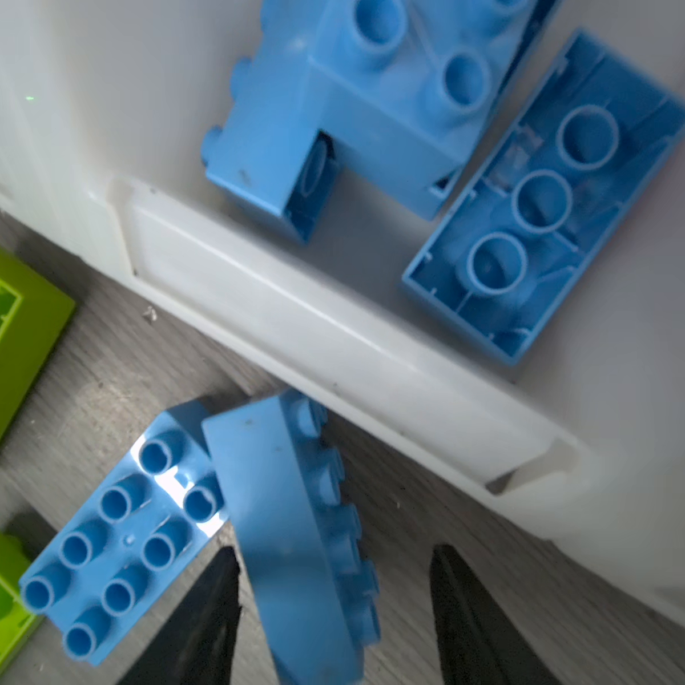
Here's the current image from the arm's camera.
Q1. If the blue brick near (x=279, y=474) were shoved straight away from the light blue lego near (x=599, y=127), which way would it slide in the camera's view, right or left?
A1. left

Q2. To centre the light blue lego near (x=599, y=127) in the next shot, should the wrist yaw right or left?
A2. right

